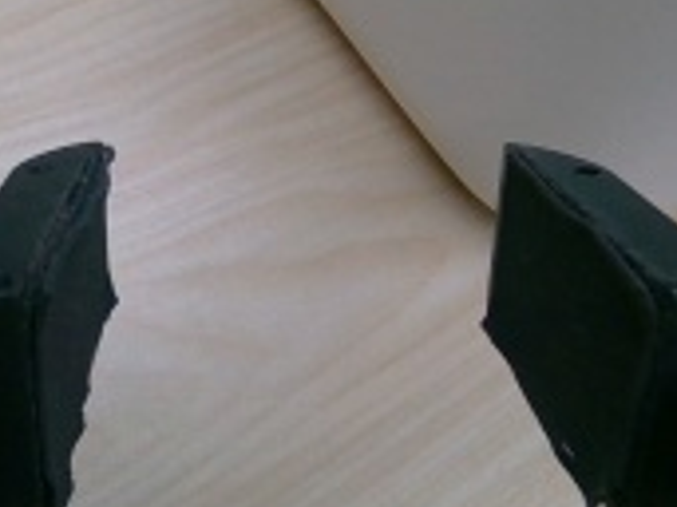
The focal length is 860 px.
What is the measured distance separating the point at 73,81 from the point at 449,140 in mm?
96

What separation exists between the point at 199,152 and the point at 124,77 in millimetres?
29

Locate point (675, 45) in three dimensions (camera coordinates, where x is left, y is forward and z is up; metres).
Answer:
(-0.060, 0.161, 0.038)

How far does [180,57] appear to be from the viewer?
8.82 inches

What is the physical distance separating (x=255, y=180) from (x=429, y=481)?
8.0 centimetres

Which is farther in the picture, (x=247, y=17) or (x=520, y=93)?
(x=247, y=17)

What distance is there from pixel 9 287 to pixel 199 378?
0.120 m

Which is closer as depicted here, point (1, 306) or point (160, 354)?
point (1, 306)

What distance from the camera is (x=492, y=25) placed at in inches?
7.15

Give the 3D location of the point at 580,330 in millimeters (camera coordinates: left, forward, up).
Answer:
(-24, 91, -7)

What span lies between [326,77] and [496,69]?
0.060 m

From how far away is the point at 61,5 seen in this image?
0.727 ft

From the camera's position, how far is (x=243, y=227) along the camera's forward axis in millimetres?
205

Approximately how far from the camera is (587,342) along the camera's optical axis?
8.9 cm

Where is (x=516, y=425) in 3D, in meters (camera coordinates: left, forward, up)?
(-0.038, 0.200, -0.037)

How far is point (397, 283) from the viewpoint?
20.9cm

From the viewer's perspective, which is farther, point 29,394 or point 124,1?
point 124,1

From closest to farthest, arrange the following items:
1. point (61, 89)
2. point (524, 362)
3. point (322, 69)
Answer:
point (524, 362), point (61, 89), point (322, 69)

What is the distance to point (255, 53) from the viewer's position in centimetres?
23.1

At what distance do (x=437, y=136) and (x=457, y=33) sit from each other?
3.2 centimetres

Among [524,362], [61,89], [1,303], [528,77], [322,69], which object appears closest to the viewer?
[1,303]

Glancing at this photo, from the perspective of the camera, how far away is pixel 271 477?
17.9 cm

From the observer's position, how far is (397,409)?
194mm
